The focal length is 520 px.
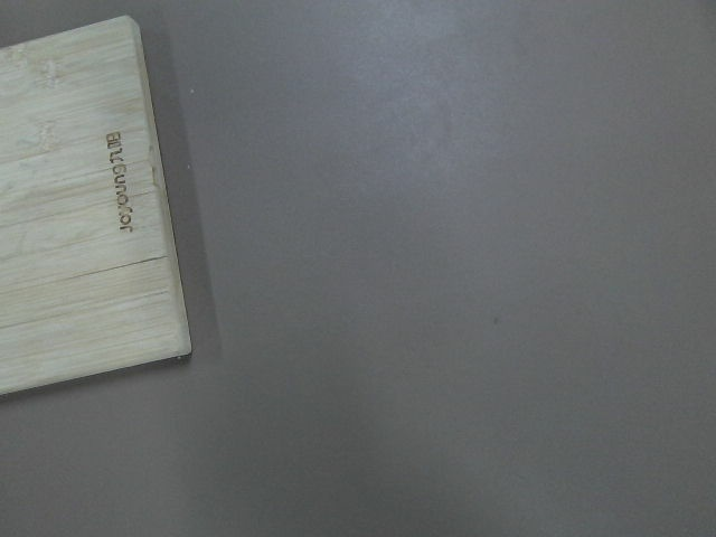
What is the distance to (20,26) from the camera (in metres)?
0.381

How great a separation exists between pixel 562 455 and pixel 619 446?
0.115 feet

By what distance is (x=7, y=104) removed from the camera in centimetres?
36.2

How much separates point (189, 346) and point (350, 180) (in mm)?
154

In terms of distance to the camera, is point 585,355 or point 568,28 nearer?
point 585,355

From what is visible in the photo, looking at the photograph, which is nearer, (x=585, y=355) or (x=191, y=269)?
(x=585, y=355)

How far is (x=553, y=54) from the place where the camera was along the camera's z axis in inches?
13.79

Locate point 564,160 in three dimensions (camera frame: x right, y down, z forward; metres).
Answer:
(0.135, -0.070, 0.341)

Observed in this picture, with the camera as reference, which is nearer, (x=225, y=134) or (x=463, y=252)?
(x=463, y=252)

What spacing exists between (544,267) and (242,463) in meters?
0.234

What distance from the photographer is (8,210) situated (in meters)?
0.353

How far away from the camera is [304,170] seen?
0.356 metres

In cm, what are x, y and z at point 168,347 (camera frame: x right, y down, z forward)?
(-12.3, 5.2, 33.4)

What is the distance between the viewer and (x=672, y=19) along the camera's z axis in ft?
1.135

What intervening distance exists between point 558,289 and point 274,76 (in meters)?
0.242

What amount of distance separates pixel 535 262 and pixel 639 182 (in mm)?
85

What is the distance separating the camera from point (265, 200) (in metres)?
0.356

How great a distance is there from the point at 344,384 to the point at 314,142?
6.50 inches

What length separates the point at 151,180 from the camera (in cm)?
34.7

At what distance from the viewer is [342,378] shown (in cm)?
33.8

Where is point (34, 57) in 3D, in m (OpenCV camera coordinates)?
(-0.231, -0.149, 0.365)
